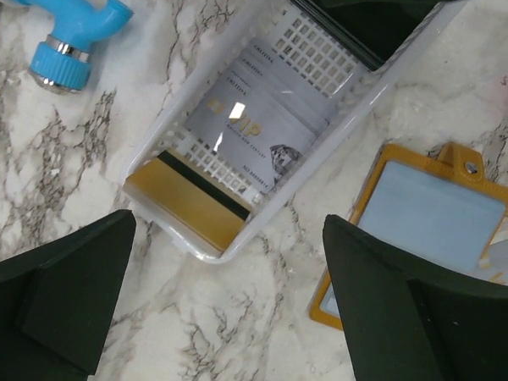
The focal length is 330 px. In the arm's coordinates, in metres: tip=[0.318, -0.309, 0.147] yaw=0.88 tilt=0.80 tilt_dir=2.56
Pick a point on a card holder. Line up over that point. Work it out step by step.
Card holder: at (437, 209)
Spot straight below the gripper: (248, 192)
Offset right in the image: about 0.145 m
Offset up in the image: about -0.010 m
Image right, in the arm's axes = (cos(yaw), sin(yaw)) = (cos(0.88), sin(0.88)) = (0.637, 0.771)
Image up, in the arm's axes = (-sin(yaw), cos(yaw)) = (-0.771, 0.637)
Move = offset right * image right + offset up * image up = 0.145 * (0.637, 0.771) + (-0.010) * (-0.771, 0.637) = (0.100, 0.105) m
New position = tip + move = (0.318, -0.309) + (0.100, 0.105) = (0.418, -0.204) m
Distance to move = sqrt(0.100^2 + 0.105^2) = 0.145 m
Lined up to begin with (within 0.02 m)? 0.145 >= 0.02, so no
